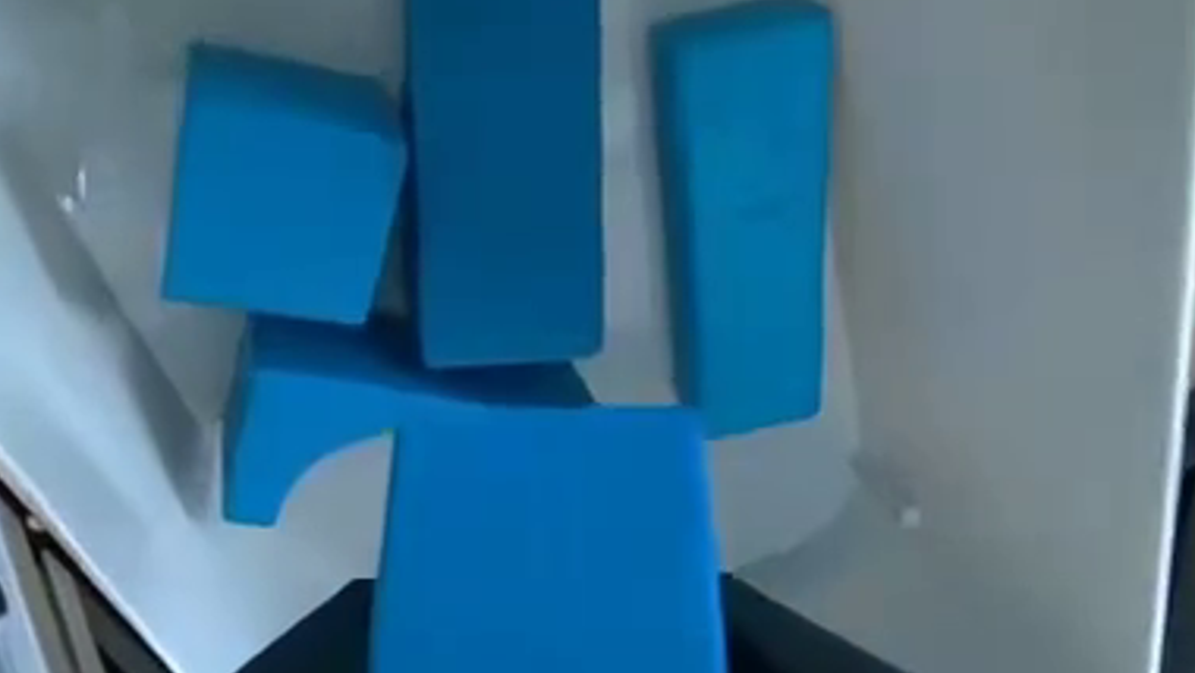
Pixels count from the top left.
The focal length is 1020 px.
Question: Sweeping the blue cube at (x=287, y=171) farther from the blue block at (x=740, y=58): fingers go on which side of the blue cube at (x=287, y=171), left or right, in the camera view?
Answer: right

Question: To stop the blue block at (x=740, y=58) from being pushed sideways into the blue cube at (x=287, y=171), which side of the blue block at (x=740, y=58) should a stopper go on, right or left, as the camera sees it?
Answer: left

